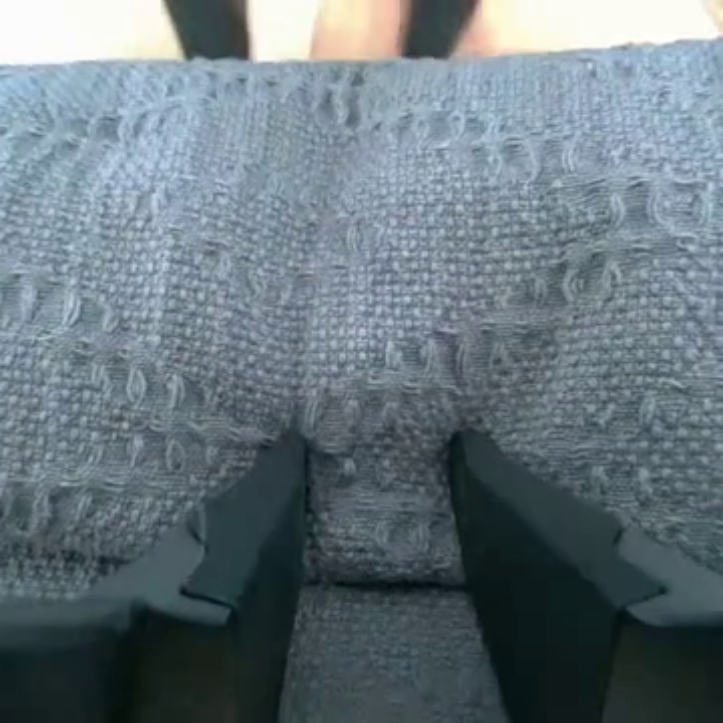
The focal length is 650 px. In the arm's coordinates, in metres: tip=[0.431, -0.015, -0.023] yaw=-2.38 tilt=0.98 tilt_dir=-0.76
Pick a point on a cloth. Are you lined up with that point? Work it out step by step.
Cloth: pixel (55, 274)
Spot straight below the gripper: (387, 481)
Gap right in the picture: about -0.054 m
Gap up in the picture: about 0.028 m
Picture right, in the arm's axes = (cos(yaw), sin(yaw)) = (cos(-2.38), sin(-2.38)) = (-0.724, -0.690)
Picture up, in the arm's axes = (-sin(yaw), cos(yaw)) = (0.690, -0.724)
Move = gap right * picture right + gap up * picture up = -0.054 * (-0.724, -0.690) + 0.028 * (0.690, -0.724) = (0.058, 0.017) m
Goal = tip + move = (0.431, -0.015) + (0.058, 0.017) = (0.489, 0.002) m
Length of the move = sqrt(0.058^2 + 0.017^2) = 0.060 m
Lined up (within 0.02 m)? 0.060 >= 0.02, so no
